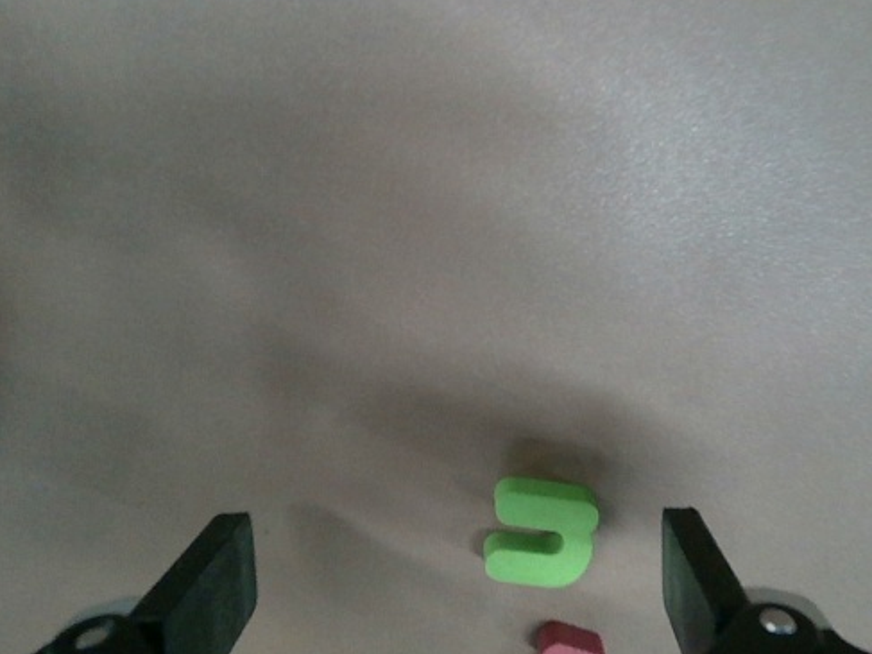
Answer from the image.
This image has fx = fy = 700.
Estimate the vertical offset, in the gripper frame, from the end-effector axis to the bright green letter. 2 millimeters up
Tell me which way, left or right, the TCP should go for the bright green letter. right
